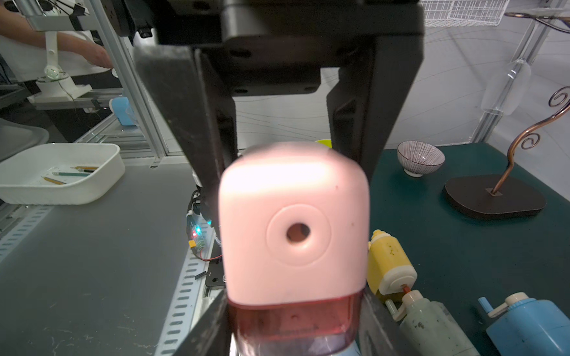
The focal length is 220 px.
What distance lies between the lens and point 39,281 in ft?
1.257

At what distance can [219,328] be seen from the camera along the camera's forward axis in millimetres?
75

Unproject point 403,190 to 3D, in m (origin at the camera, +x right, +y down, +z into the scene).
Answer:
(0.305, 0.029, 0.550)

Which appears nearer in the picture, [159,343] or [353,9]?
[353,9]

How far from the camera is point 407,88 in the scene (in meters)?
0.078

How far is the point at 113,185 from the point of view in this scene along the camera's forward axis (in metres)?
0.570

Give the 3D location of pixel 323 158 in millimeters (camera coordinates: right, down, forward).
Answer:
(13, -6, 74)

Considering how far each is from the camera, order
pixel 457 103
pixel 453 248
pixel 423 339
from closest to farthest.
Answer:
pixel 423 339 → pixel 453 248 → pixel 457 103

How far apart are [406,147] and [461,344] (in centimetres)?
46.9

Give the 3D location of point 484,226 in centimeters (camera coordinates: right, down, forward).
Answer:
(43.6, 9.8, 45.9)

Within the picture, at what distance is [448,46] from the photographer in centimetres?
53.9

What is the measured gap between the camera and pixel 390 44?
0.234ft

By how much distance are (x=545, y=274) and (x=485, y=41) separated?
516 mm

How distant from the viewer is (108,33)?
492mm

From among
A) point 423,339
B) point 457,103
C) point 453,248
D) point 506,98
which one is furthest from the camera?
point 457,103

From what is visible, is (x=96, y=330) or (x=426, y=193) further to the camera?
(x=426, y=193)

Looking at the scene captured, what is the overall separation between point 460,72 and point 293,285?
0.753 meters

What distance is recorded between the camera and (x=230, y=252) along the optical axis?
2.88 inches

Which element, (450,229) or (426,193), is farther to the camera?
(426,193)

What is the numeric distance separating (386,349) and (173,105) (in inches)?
3.93

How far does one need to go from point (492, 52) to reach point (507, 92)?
0.120 meters

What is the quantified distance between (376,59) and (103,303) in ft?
1.559

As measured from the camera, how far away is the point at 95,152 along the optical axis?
0.615m
